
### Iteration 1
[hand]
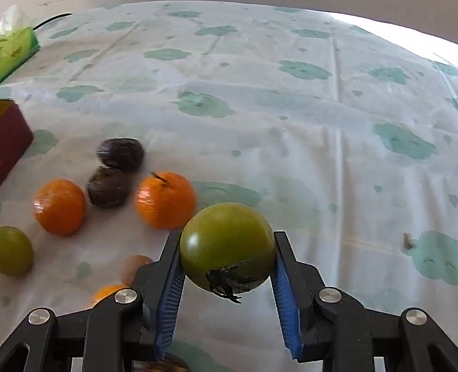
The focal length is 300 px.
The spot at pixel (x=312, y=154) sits 24.0 cm from the camera.
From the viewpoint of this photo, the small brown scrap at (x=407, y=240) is 18.4 cm away.
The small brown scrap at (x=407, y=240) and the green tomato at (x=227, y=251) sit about 15.7 cm from each other.

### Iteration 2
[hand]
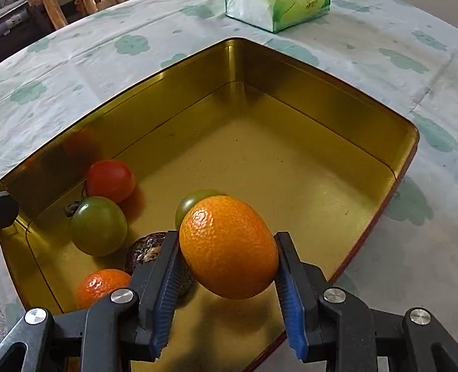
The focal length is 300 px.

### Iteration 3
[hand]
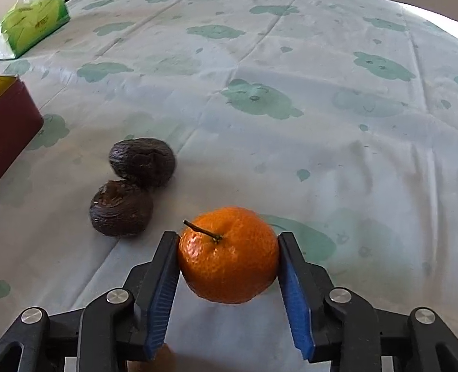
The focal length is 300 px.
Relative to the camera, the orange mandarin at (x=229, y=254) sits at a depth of 9.7 cm.
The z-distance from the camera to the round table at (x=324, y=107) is 20.7 cm.
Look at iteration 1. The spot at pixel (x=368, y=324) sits 6.5 cm from the camera.
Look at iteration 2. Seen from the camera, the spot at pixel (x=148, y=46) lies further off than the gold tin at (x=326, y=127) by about 9.9 cm.
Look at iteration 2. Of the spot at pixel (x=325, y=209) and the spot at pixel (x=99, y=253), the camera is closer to the spot at pixel (x=99, y=253).
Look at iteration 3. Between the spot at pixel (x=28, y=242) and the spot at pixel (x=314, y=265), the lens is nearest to the spot at pixel (x=314, y=265).
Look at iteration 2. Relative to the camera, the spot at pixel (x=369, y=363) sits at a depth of 5.4 cm.
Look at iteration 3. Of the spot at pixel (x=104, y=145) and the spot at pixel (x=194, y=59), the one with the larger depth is the spot at pixel (x=194, y=59).
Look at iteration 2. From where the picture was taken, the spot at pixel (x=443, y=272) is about 15.3 cm away.
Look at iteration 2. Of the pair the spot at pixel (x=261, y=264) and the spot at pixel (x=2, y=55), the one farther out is the spot at pixel (x=2, y=55).
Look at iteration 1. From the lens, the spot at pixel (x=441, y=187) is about 21.0 cm away.
